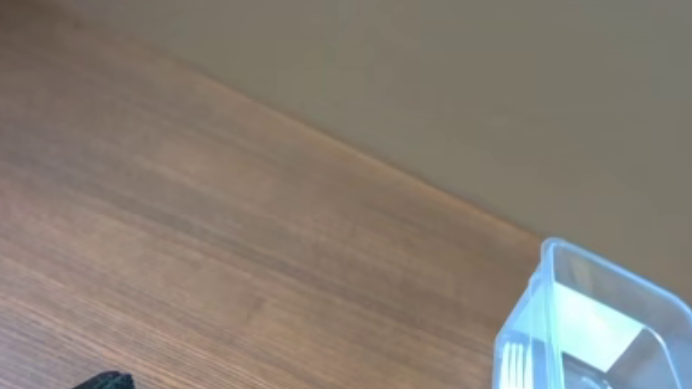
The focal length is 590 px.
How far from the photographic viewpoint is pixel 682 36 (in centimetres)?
52.0

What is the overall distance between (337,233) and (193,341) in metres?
0.18

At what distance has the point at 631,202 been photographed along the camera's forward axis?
23.86 inches

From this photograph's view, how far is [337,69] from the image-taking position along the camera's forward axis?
0.63 metres

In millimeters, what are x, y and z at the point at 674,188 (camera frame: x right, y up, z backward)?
(352, 7, -587)

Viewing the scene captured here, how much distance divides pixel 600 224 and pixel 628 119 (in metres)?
0.12

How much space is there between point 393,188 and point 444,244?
8.8 cm

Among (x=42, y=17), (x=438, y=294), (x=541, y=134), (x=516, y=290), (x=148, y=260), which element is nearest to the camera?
(x=148, y=260)

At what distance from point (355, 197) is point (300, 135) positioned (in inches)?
4.15

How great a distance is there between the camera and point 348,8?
1.958 feet

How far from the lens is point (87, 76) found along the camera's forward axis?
57.4cm

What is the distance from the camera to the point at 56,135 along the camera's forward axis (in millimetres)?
485

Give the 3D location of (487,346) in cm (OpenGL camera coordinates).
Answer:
(11.4, -12.2, -45.8)

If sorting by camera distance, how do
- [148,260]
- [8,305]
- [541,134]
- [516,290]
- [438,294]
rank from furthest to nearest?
[541,134] → [516,290] → [438,294] → [148,260] → [8,305]

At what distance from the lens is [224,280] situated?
41.7 cm

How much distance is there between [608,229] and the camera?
627 mm

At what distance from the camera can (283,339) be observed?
390 millimetres

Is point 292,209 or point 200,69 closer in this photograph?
point 292,209

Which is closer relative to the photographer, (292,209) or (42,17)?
(292,209)

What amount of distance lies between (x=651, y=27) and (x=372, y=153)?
0.32 metres

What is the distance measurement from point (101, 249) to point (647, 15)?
19.73 inches

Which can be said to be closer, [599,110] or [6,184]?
[6,184]

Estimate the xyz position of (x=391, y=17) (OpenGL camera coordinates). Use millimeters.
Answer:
(48, 179, -589)
